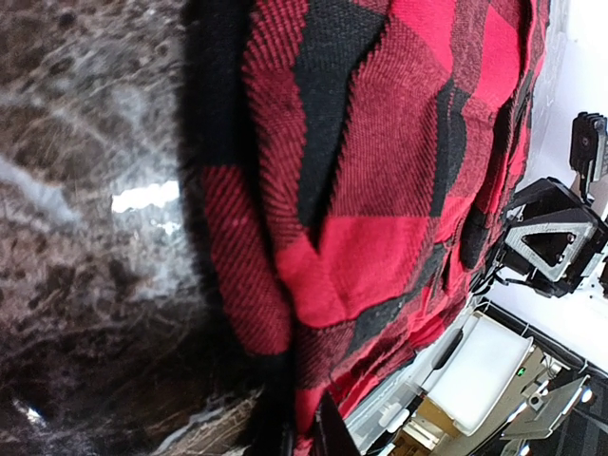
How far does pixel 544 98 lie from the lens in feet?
1.041

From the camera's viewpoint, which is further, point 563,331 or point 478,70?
point 563,331

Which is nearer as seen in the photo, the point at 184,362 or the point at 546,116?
the point at 184,362

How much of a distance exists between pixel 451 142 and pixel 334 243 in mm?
51

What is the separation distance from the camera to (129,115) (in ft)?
0.122

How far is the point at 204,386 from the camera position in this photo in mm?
76

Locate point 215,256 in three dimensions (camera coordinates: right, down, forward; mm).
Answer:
(-14, 5, 57)

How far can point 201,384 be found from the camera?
0.074 m

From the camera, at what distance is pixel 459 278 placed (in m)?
0.184

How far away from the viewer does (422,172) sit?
6.8 centimetres

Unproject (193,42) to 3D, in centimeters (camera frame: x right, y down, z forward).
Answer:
(-1.4, -2.6, 3.8)

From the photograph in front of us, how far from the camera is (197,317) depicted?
63 millimetres

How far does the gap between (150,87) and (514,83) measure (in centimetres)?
13.0

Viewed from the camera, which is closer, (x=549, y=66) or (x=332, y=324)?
(x=332, y=324)

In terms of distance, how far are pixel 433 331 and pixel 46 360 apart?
0.684 feet

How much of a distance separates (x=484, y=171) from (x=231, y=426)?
13.5 centimetres

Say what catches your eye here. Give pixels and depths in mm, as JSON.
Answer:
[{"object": "flannel", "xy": [380, 190], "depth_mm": 63}]

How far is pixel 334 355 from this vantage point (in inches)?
2.63
